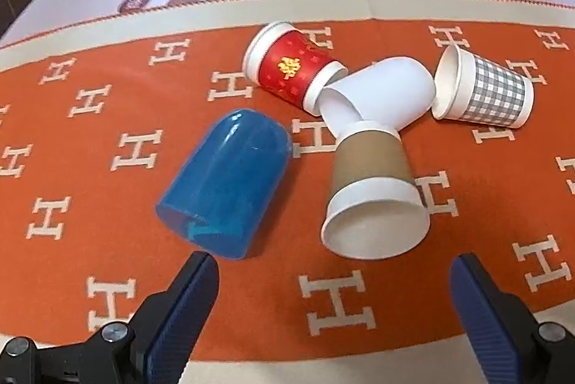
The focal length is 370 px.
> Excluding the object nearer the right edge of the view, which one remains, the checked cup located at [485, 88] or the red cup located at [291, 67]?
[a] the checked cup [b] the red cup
b
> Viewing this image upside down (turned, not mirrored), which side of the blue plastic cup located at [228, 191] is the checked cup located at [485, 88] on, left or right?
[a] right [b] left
b
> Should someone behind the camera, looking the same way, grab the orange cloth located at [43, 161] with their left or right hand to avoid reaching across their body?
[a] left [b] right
a
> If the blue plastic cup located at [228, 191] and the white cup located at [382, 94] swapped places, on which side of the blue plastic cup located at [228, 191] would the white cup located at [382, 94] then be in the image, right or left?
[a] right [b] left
b
